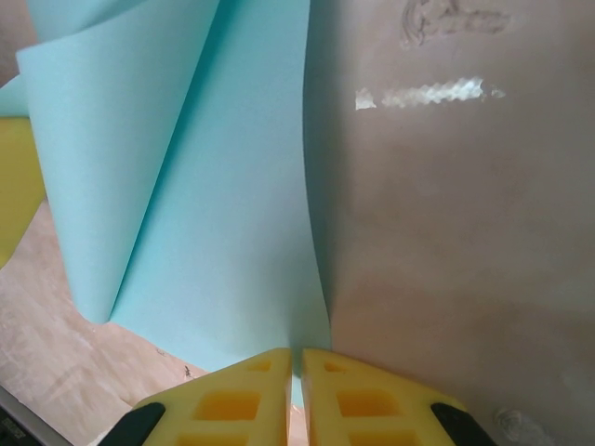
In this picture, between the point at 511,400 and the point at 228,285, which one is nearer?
the point at 511,400

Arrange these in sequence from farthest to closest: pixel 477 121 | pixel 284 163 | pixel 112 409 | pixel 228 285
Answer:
pixel 112 409 → pixel 228 285 → pixel 284 163 → pixel 477 121

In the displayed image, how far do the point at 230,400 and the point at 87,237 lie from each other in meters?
0.056

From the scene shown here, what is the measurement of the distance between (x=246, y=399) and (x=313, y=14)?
71 millimetres

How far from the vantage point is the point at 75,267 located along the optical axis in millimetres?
100

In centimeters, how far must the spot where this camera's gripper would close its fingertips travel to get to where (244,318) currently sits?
1.9

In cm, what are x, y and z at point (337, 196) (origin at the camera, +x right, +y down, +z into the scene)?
(0.8, -0.6, 7.1)

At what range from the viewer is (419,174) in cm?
6.1

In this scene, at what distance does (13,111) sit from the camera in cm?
9.4

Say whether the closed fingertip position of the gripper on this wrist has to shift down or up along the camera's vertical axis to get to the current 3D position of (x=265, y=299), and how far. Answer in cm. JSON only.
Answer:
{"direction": "up", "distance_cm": 1.7}

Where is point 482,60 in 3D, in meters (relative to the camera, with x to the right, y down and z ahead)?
(0.026, -0.023, 0.051)

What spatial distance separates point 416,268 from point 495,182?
2.0cm

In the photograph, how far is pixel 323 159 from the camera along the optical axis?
0.070 m

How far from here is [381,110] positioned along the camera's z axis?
0.200 feet

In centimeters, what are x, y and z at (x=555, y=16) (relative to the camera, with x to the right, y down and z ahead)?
(3.2, -2.6, 4.5)

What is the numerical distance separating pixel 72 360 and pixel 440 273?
206mm

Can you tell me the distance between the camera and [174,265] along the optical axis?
10.6 centimetres

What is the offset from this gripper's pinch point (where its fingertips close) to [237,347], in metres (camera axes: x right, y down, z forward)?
(-0.018, -0.001, 0.010)

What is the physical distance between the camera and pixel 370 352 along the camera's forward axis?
79 millimetres

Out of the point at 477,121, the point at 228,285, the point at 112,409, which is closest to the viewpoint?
the point at 477,121

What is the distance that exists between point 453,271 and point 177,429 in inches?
2.05

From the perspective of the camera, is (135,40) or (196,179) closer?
(135,40)

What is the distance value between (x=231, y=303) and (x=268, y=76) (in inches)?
2.29

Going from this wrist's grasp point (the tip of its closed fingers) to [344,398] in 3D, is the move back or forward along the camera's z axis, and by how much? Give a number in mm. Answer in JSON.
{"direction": "back", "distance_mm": 24}

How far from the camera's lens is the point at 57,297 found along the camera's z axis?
176mm

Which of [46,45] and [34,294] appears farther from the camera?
[34,294]

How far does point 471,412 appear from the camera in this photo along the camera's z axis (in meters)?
0.070
